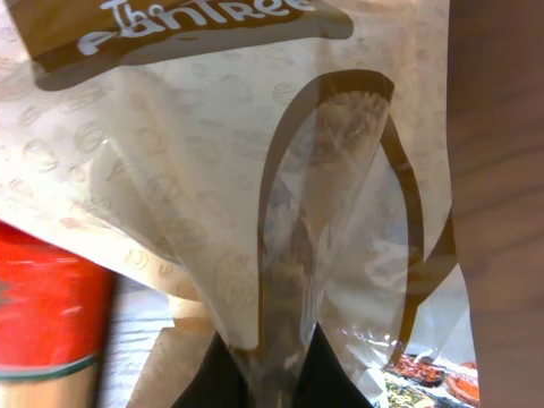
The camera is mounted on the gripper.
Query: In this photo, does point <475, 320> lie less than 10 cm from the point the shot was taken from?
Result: no
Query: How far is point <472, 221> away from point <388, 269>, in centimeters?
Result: ~4.1 cm
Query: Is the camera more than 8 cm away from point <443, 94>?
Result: yes
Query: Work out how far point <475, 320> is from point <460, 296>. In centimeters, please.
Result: Best guess: 1.3 cm.
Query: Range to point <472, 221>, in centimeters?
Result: 15.5 cm from the camera.
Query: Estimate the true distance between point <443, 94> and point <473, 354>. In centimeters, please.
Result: Straight line: 11.1 cm.
